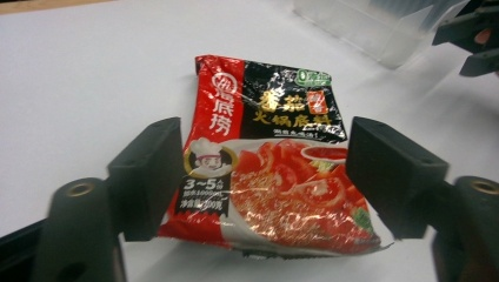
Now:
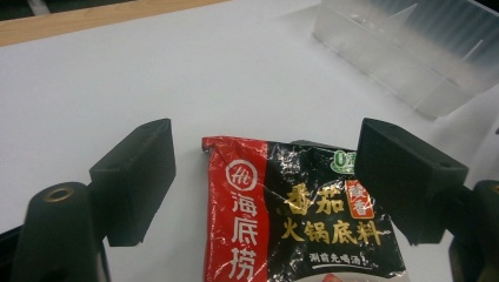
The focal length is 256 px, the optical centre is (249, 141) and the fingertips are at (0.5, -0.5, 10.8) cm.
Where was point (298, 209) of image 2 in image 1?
[268, 109]
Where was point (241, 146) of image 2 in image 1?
[225, 63]
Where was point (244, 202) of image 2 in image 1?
[225, 99]
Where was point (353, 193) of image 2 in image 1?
[313, 100]
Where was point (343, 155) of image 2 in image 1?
[304, 73]
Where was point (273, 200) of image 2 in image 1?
[248, 100]
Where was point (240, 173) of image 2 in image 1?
[224, 82]
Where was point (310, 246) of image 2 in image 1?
[275, 126]
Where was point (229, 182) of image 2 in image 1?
[214, 86]
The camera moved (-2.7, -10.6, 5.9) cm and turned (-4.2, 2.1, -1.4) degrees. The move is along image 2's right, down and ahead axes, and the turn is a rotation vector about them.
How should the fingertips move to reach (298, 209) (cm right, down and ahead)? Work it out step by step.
Same point in image 1: (268, 109)
Lens distortion: small
With the camera's turn undone = (268, 109) rotated by (4.2, -2.1, 1.4) degrees = (260, 90)
Disparity in y = 90 - 209 = -119 px
Pixels from centre = 90 - 141 = -51 px
Depth = (focal length * move down - pixels from centre * move ahead) / disparity = (256 * (-10.6) - (-51) * 5.9) / (-119) = (-2713.6 - (-300.9)) / (-119) = -2412.7 / (-119) = 20.3 cm
Right of the camera = (x - centre x) * depth / focal length = (298 - 249) * 20.3 / 256 = 3.9 cm
Down from the camera = (y - centre y) * depth / focal length = (209 - 141) * 20.3 / 256 = 5.4 cm
Offset = (right, down, depth) - fingertips = (3.9, 5.4, 20.3) - (0.5, -0.5, 10.8) = (3.4, 5.9, 9.5) cm
Between the fingers? no
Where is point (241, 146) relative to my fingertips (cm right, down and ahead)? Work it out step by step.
Same point in image 1: (225, 63)
Lens distortion: small
With the camera's turn undone = (225, 63) rotated by (4.2, -2.1, 1.4) degrees = (217, 41)
Disparity in y = 41 - 146 = -105 px
Pixels from centre = 41 - 141 = -100 px
Depth = (focal length * move down - pixels from centre * move ahead) / disparity = (256 * (-10.6) - (-100) * 5.9) / (-105) = (-2713.6 - (-590)) / (-105) = -2123.6 / (-105) = 20.2 cm
Right of the camera = (x - centre x) * depth / focal length = (241 - 249) * 20.2 / 256 = -0.6 cm
Down from the camera = (y - centre y) * depth / focal length = (146 - 141) * 20.2 / 256 = 0.4 cm
Offset = (right, down, depth) - fingertips = (-0.6, 0.4, 20.2) - (0.5, -0.5, 10.8) = (-1.1, 0.9, 9.4) cm
Between the fingers? no
